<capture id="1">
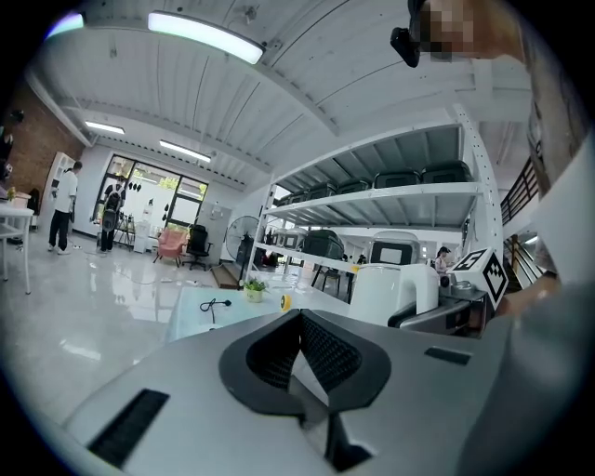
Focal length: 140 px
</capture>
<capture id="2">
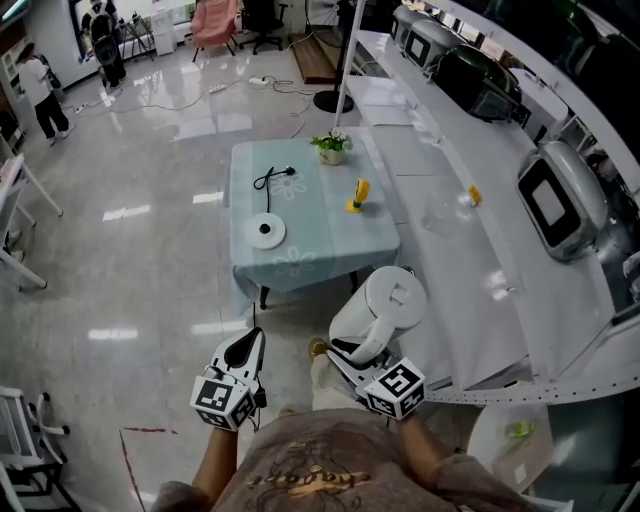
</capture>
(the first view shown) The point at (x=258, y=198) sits 478 cm from the camera.
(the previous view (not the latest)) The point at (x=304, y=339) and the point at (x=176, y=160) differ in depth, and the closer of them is the point at (x=304, y=339).
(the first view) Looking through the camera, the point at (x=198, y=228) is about 334 cm away.
